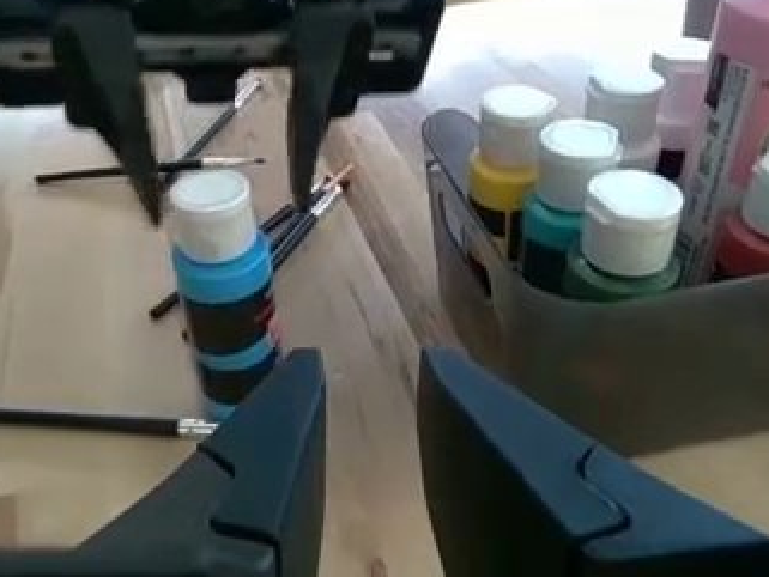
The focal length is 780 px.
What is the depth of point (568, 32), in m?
0.607
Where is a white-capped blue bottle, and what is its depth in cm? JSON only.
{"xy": [221, 245], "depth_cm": 25.5}
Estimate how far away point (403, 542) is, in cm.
25.5
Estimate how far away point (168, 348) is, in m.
0.342
